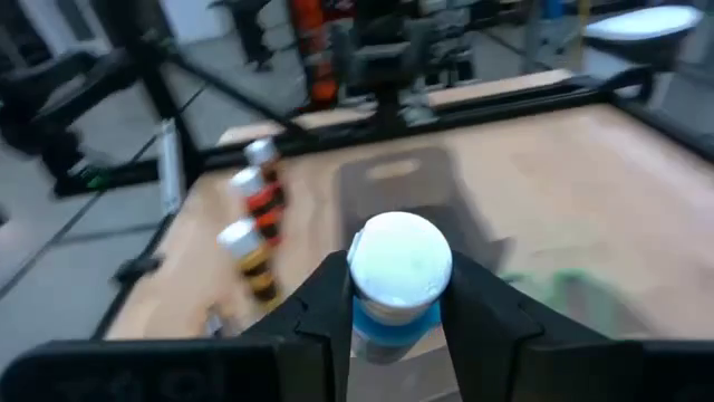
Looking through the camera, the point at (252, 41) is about 3131 millimetres away.
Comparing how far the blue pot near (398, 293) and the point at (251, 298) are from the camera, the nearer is the blue pot near (398, 293).
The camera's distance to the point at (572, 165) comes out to 489 millimetres.
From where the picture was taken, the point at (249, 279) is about 357 millimetres away.
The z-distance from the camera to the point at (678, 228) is 372 millimetres.
